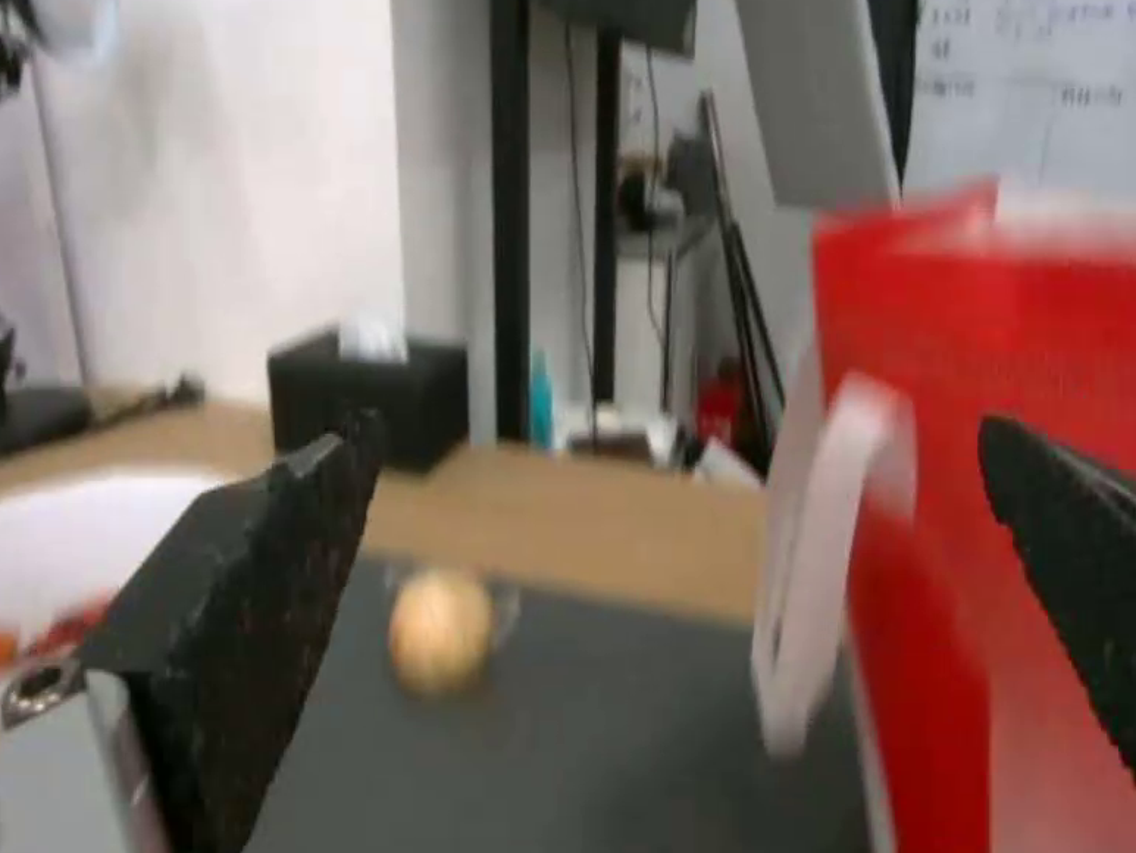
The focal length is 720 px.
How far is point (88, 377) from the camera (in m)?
1.04
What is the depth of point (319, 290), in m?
0.93
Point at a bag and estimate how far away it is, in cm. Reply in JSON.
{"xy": [1127, 361], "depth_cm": 16.1}
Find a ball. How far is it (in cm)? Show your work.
Position in the image: (438, 630)
Endpoints: (388, 632), (495, 632)
Span in pixels = 495 - 388 = 107 px
Physical span ~ 7.6 cm
Distance = focal length * physical span / span in pixels = 720 * 7.6 / 107 = 51.1 cm
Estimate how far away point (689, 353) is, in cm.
246.7
